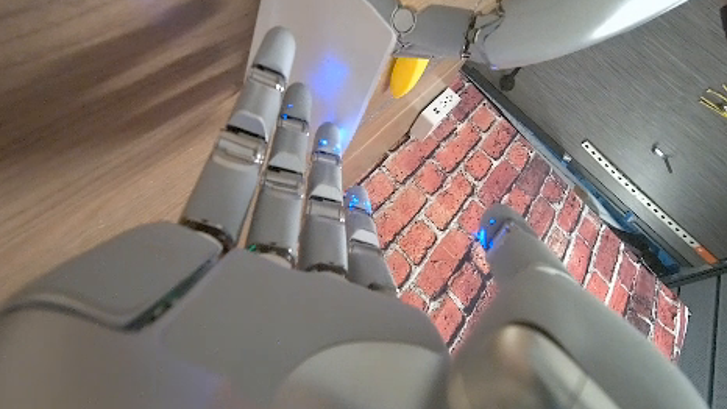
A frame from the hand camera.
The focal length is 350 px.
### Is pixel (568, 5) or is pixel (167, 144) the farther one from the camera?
pixel (167, 144)

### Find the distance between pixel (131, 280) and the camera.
about 6.1 cm

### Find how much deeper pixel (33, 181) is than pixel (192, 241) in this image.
about 7.1 cm

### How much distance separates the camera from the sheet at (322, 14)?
about 15.4 cm

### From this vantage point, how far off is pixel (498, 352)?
about 5.7 cm

